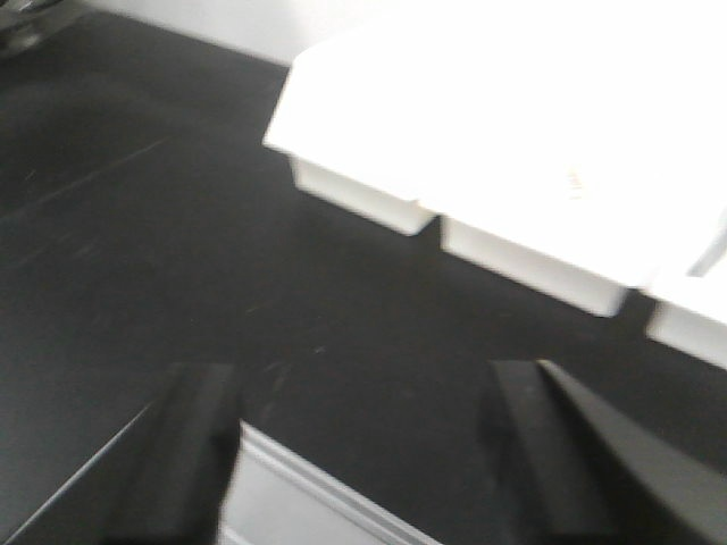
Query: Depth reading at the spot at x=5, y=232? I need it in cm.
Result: 50.4 cm
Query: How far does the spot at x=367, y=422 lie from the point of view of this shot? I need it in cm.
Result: 34.1 cm
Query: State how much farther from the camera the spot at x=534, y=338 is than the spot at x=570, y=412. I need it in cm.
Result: 30.0 cm
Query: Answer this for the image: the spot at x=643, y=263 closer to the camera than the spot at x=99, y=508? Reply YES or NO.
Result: NO
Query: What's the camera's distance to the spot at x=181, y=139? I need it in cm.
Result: 64.2 cm
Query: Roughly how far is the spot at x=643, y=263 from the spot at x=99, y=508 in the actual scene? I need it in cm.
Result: 33.3 cm
